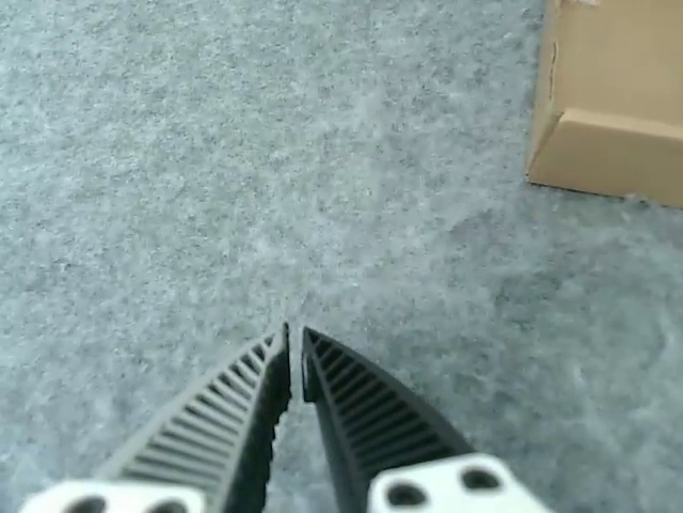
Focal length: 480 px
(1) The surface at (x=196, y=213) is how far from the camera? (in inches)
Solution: 8.0 inches
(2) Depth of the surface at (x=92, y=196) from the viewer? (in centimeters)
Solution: 21.1 centimeters
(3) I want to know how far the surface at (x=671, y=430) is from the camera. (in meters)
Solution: 0.163 meters
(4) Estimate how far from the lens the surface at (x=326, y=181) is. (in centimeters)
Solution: 20.5 centimeters
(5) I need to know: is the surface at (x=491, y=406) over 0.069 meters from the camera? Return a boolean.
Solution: true
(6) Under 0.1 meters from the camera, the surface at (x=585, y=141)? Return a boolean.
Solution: false
